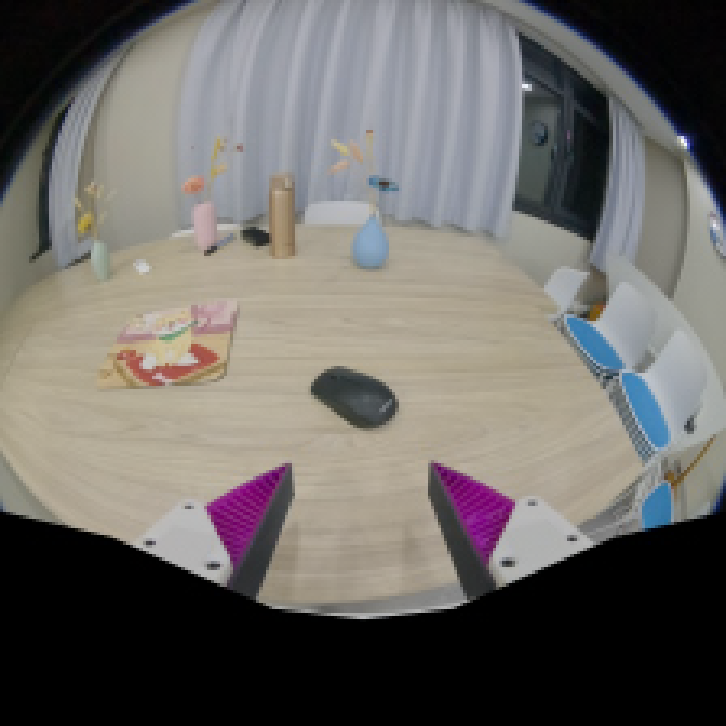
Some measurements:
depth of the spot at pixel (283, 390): 354 millimetres
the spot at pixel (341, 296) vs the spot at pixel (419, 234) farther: The spot at pixel (419, 234)
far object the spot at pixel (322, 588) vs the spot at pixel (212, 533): The spot at pixel (322, 588)
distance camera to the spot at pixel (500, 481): 284 millimetres
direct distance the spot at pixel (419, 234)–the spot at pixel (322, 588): 999 millimetres
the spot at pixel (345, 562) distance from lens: 210 millimetres
